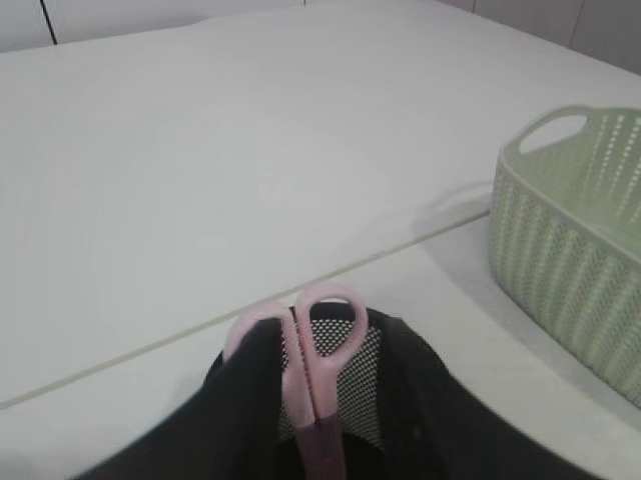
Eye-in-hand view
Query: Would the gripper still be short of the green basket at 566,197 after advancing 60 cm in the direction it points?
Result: nope
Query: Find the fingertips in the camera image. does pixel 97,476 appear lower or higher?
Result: lower
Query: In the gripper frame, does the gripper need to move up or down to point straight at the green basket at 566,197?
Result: down
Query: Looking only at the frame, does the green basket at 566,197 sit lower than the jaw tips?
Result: nope
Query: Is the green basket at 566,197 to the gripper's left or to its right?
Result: right
